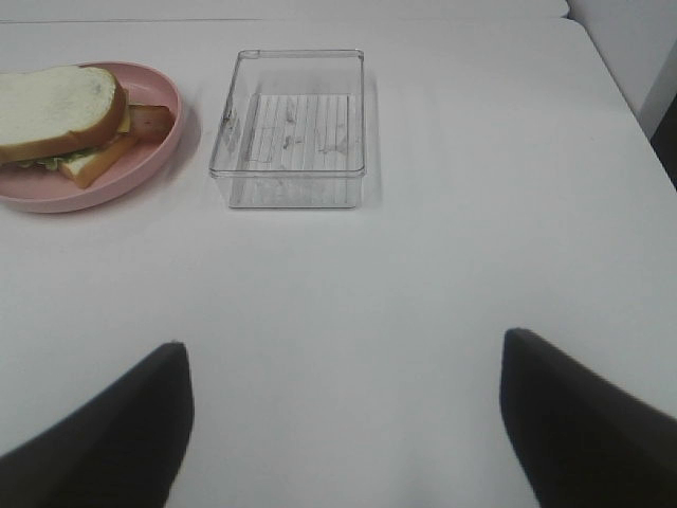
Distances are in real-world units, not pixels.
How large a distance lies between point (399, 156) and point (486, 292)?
170mm

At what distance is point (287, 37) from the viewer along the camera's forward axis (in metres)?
0.660

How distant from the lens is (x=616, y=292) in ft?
1.351

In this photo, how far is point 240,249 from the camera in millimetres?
449

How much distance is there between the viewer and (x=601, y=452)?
8.1 cm

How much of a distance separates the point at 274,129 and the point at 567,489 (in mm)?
496

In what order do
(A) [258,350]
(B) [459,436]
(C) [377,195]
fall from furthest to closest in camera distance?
(C) [377,195] → (A) [258,350] → (B) [459,436]

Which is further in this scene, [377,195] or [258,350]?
[377,195]

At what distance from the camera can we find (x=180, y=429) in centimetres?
11.0

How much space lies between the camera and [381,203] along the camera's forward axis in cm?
47.9

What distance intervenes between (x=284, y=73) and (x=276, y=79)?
12 mm

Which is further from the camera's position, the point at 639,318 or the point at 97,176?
the point at 97,176

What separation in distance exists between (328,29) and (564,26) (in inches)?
11.47

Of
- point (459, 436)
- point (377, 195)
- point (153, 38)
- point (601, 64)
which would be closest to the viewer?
point (459, 436)

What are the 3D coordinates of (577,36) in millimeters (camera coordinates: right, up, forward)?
(288, 239, 644)

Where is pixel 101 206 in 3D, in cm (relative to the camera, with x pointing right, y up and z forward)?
(-21.7, 2.5, 48.6)

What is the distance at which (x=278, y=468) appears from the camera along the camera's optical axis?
13.15 inches

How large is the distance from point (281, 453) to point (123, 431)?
277 mm

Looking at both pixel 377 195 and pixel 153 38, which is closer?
pixel 377 195

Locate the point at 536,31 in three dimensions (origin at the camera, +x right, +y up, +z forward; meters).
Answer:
(0.243, 0.249, 0.653)

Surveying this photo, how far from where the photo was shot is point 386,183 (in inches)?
19.49

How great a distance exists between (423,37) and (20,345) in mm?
535

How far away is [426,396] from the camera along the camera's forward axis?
36.1 centimetres
